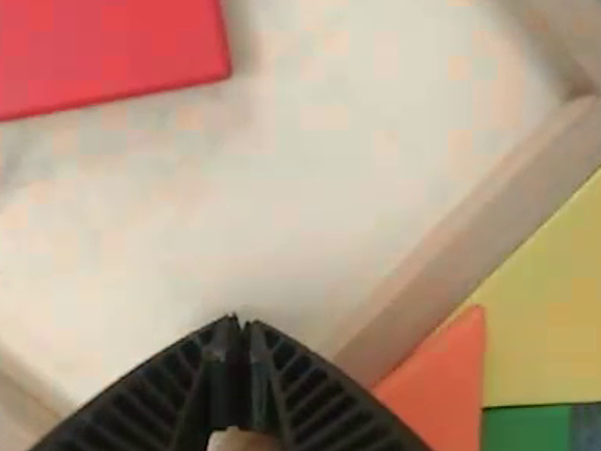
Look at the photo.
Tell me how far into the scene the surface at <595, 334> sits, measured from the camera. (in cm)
Approx. 13cm
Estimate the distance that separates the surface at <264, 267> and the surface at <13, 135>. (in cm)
Approx. 5cm
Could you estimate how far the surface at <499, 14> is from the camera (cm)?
Approx. 12cm
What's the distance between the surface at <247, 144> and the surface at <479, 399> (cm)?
Approx. 6cm
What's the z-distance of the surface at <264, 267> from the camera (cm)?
Approx. 12cm
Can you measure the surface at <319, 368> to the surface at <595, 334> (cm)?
Approx. 6cm
